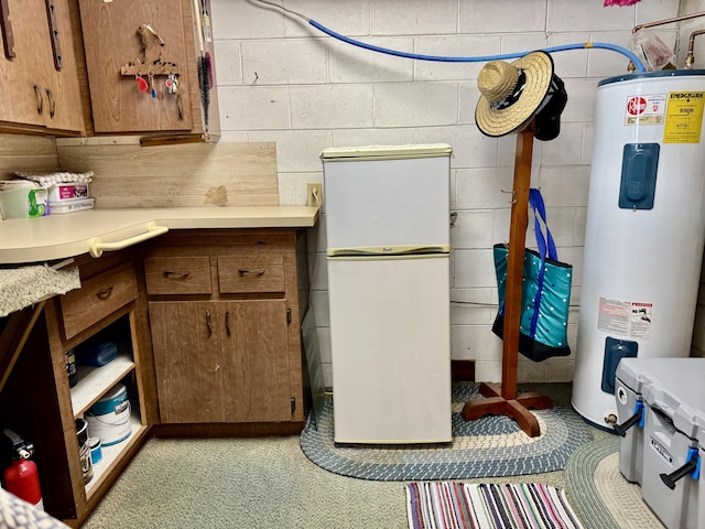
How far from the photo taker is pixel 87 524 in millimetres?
1569

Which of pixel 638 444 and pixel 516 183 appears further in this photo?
pixel 516 183

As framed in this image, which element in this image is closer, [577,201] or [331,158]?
[331,158]

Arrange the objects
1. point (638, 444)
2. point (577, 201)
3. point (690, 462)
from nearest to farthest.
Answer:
point (690, 462) < point (638, 444) < point (577, 201)

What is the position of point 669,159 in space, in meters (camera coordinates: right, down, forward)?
(1.14, -0.38, 1.73)

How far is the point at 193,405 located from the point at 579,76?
2.22 meters

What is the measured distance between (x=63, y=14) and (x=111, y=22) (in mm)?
181

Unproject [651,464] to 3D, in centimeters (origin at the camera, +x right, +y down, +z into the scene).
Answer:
(94, 63, 151)

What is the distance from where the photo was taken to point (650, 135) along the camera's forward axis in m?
1.73

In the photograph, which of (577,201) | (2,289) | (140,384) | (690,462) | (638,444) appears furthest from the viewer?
(577,201)

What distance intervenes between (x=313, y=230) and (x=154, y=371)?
94cm

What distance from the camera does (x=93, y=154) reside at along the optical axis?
7.54 ft

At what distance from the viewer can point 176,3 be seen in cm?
190

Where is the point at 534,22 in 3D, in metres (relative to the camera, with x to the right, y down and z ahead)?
(0.81, -1.07, 2.12)

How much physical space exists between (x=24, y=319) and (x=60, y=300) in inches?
4.3

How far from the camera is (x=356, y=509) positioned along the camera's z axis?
5.30 ft

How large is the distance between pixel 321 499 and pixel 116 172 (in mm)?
1750

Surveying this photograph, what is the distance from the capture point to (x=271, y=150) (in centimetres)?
227

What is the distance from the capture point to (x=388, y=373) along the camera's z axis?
1.86m

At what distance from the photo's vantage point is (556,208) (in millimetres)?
2285

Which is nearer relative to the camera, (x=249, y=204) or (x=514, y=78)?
(x=514, y=78)

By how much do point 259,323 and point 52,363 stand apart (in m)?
0.72

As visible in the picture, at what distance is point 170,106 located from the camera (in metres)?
2.00
